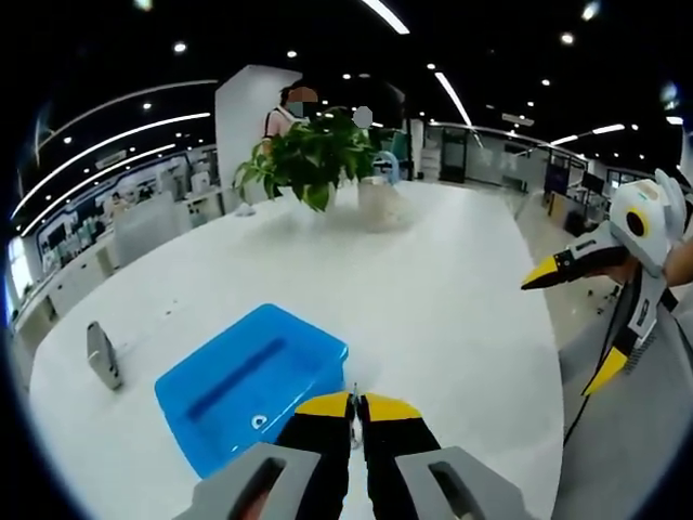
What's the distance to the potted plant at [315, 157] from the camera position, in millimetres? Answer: approx. 434 millimetres
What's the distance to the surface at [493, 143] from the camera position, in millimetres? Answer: approx. 4240 millimetres
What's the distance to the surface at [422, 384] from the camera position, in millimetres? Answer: approx. 212 millimetres
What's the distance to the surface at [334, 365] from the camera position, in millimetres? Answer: approx. 180 millimetres
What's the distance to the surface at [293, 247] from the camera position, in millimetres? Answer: approx. 516 millimetres
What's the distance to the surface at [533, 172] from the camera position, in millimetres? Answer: approx. 4041 millimetres
